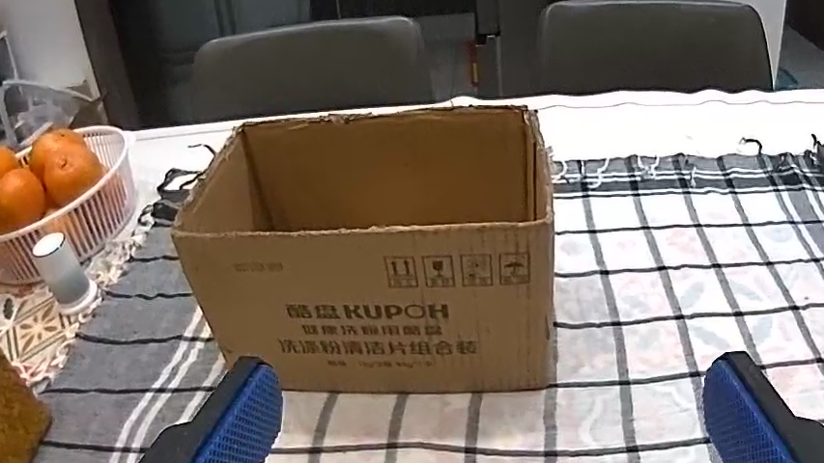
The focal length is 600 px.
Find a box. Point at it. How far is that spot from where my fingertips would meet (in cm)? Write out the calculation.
Where the fingertips would meet: at (494, 362), depth ≈ 12.9 cm
Box: at (370, 250), depth ≈ 32.3 cm
Forward = object depth - fingertip depth = 32.3 - 12.9 = 19.4 cm
Right of the fingertips ≈ -6.6 cm
Down from the fingertips ≈ -0.8 cm
Distance = sqrt(forward^2 + right^2 + down^2) = sqrt(19.4^2 + (-6.6)^2 + (-0.8)^2) = 20.5 cm
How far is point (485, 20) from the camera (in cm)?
183.4
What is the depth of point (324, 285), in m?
0.339
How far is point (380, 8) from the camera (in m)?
3.390
